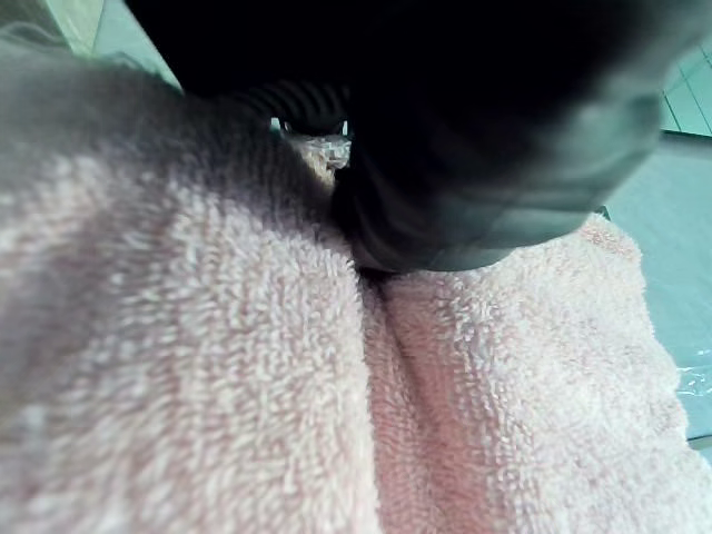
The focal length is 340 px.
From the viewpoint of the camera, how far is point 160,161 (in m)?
0.068

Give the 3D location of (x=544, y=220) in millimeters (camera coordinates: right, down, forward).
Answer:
(34, -11, 63)

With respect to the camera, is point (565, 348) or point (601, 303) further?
point (601, 303)

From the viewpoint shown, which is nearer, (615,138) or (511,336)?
(615,138)

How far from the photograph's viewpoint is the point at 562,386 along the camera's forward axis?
0.258 ft

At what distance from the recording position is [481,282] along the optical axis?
0.079 metres

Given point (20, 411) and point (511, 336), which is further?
point (511, 336)

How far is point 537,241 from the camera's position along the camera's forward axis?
0.071 meters

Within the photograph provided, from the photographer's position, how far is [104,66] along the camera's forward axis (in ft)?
0.226

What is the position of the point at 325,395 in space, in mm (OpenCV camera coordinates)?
(-8, 24, 70)

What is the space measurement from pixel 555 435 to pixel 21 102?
12.3 centimetres

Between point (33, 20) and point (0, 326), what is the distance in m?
0.180

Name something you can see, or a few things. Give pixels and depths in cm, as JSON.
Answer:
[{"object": "pink towel", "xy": [223, 378], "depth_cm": 6.4}]

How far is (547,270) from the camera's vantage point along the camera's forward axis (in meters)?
0.096

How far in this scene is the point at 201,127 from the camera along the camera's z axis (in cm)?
7.3

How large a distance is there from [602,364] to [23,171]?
13.6 centimetres

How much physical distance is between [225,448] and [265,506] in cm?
1.3

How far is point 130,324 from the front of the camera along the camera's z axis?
0.062 m
